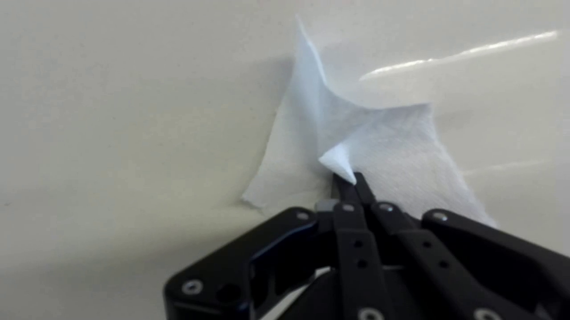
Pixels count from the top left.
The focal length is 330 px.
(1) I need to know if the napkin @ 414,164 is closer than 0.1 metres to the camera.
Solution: No.
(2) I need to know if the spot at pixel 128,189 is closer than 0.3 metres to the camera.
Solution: Yes.
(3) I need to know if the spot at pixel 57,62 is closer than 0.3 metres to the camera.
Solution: Yes.
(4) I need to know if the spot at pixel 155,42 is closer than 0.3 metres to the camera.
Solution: Yes.
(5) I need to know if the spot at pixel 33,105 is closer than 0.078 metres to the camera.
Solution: No.
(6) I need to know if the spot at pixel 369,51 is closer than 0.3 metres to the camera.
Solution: Yes.
